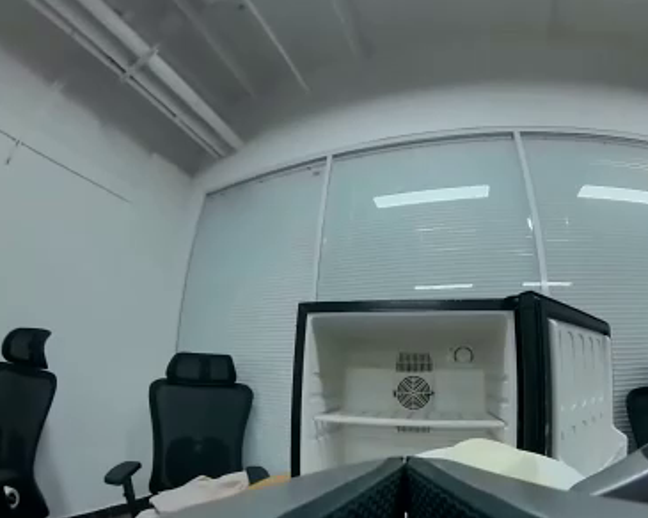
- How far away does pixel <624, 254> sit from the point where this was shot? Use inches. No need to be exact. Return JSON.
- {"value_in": 29}
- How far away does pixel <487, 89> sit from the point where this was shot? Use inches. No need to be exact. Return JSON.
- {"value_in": 57}
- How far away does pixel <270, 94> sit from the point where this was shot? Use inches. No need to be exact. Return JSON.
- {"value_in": 96}
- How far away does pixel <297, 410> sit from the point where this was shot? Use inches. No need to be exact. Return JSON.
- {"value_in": 17}
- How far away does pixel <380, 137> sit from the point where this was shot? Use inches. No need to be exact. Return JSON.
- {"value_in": 63}
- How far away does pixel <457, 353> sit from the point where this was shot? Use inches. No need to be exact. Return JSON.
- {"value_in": 21}
